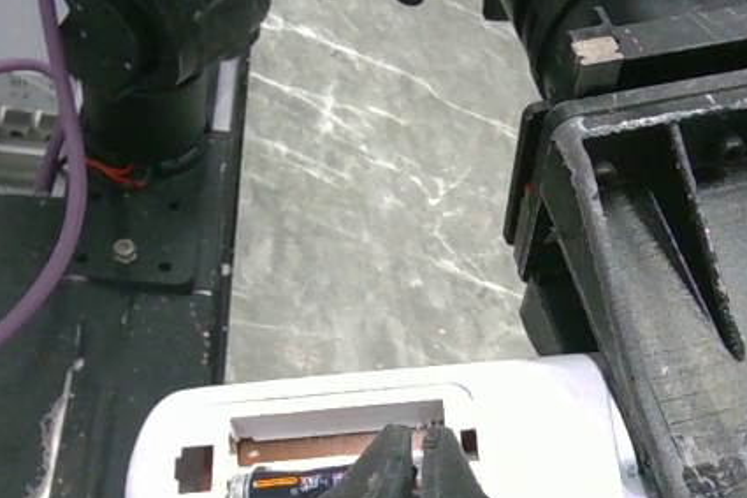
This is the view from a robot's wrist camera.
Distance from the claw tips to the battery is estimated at 3.0 cm.
